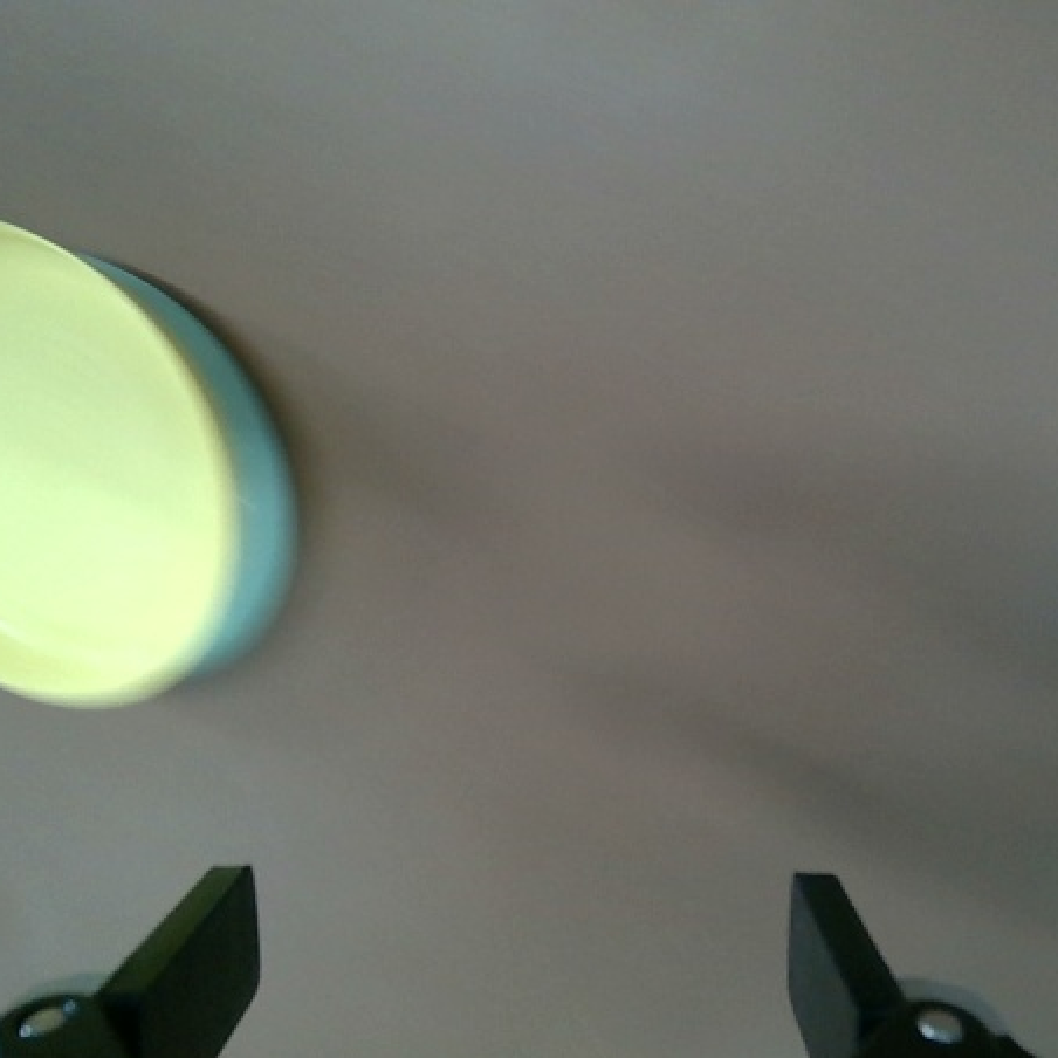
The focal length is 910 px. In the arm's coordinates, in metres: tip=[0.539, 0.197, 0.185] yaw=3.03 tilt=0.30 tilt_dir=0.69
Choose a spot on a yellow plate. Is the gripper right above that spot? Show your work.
Yellow plate: pixel (38, 497)
Spot straight below the gripper: (666, 562)
Error right in the image ≈ -0.251 m
Error up in the image ≈ 0.020 m
Image right, in the arm's axes = (cos(yaw), sin(yaw)) = (cos(3.03), sin(3.03)) = (-0.994, 0.111)
Image up, in the arm's axes = (-sin(yaw), cos(yaw)) = (-0.111, -0.994)
Move = error right · image right + error up · image up = -0.251 · (-0.994, 0.111) + 0.020 · (-0.111, -0.994) = (0.247, -0.048) m
Goal = tip + move = (0.539, 0.197) + (0.247, -0.048) = (0.786, 0.149) m
Length of the move = √(0.247² + (-0.048)²) = 0.252 m
Lined up (within 0.02 m)? 0.252 ≥ 0.02, so no
